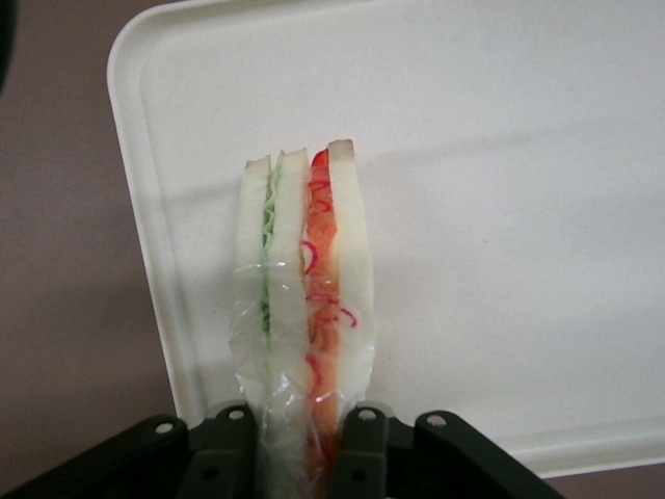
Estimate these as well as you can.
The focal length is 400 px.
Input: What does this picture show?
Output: A black gripper holds a plastic-wrapped sandwich with green and red-orange fillings over a pale tray on a brownish surface.
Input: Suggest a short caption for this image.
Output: Wrapped sandwich in a gripper
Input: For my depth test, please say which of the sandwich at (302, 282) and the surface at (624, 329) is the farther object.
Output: The surface at (624, 329)
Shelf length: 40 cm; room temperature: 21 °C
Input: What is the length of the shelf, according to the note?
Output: The shelf is 40 cm long.
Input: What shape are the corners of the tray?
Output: The tray's corners are rounded.
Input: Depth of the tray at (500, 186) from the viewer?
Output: 0.211 meters
